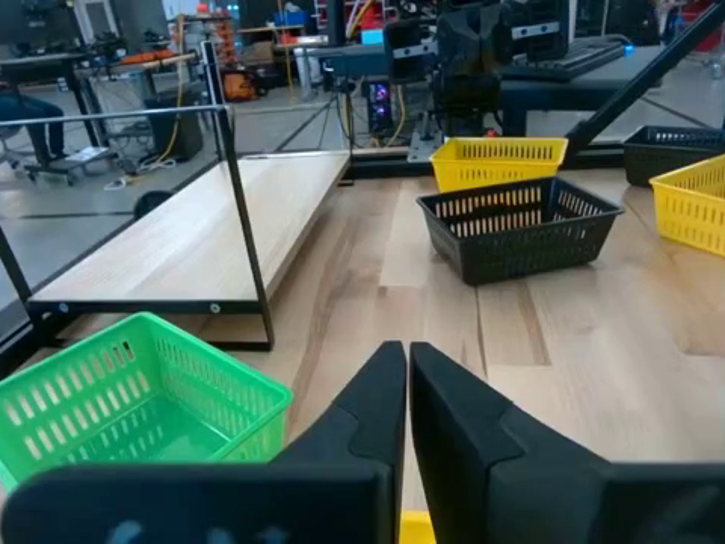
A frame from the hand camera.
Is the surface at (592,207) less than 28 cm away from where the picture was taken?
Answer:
no
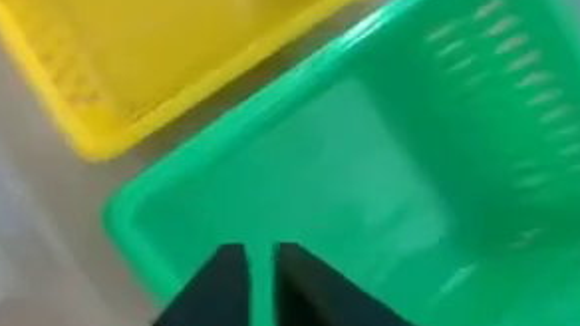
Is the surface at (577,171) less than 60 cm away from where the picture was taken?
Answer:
yes
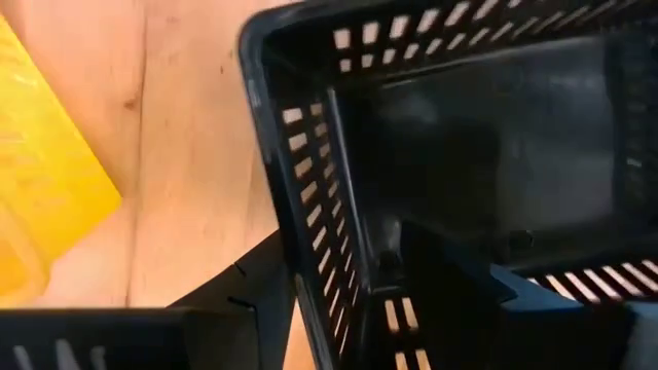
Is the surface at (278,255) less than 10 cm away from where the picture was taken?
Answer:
yes
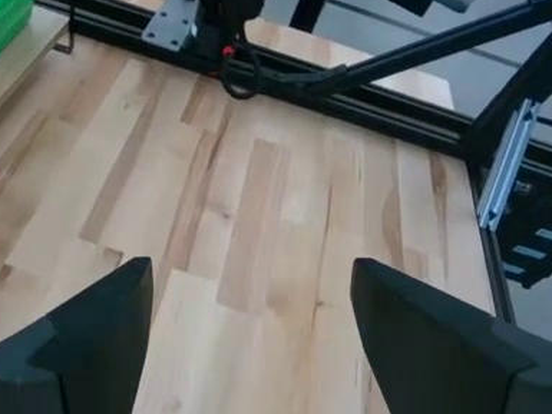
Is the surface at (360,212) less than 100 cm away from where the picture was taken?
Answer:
yes
